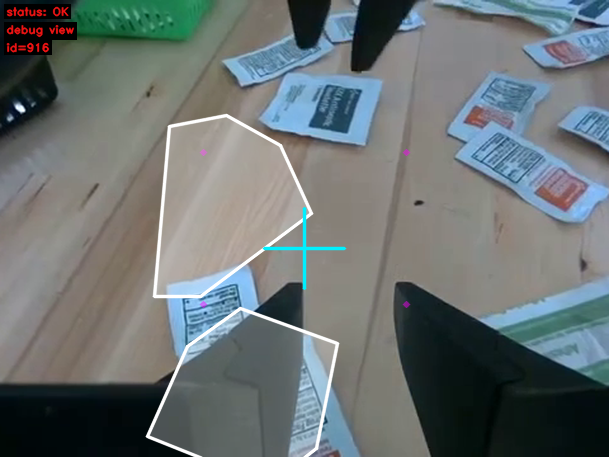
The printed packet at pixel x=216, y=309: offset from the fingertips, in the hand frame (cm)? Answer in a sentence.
Move 4.7 centimetres to the left, 2.5 centimetres down and 4.0 centimetres forward.

